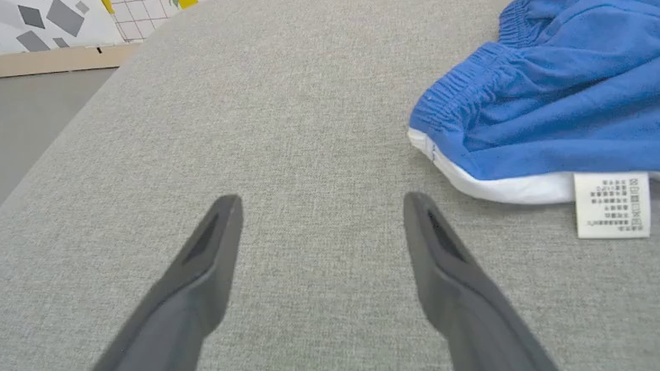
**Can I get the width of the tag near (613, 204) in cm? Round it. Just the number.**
3

